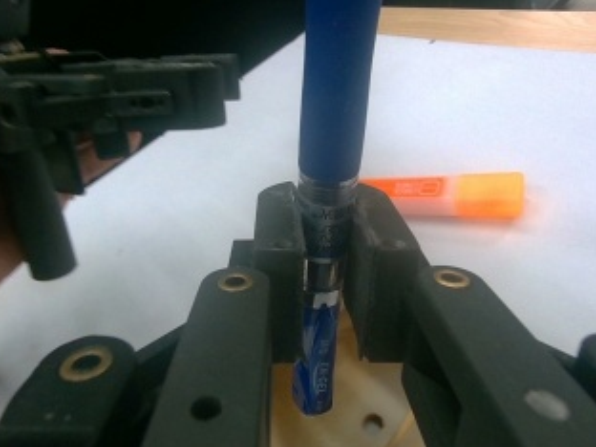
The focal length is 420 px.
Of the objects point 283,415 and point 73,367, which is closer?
point 73,367

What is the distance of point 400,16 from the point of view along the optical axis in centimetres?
53.7

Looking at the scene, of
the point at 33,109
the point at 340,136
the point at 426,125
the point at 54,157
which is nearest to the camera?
the point at 340,136

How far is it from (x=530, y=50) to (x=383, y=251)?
1.212ft

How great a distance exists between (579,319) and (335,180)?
0.18 metres

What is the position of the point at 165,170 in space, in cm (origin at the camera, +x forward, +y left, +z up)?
(43.0, 13.8, 5.5)

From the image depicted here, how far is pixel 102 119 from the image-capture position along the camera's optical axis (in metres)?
0.16

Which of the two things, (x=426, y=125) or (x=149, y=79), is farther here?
(x=426, y=125)

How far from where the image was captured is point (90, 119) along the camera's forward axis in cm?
15.6

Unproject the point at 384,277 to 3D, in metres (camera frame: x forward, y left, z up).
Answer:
(0.071, -0.015, -0.009)

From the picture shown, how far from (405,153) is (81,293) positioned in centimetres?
28.1

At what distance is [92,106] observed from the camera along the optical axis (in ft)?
0.51

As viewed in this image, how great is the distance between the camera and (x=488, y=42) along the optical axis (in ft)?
1.38

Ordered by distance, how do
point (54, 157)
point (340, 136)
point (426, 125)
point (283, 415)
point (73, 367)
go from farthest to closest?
point (426, 125), point (54, 157), point (283, 415), point (340, 136), point (73, 367)

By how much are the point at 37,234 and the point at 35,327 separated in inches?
5.66

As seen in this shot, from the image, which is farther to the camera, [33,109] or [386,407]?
[386,407]

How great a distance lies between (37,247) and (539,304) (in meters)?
0.26

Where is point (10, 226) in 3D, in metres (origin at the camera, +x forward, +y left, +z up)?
(0.221, 0.156, -0.002)

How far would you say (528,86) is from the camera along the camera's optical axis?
32.1 centimetres

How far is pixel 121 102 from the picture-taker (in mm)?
157

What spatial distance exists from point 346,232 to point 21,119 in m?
0.13

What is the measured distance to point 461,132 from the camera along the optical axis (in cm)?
31.2

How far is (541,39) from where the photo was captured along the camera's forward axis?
1.287 ft
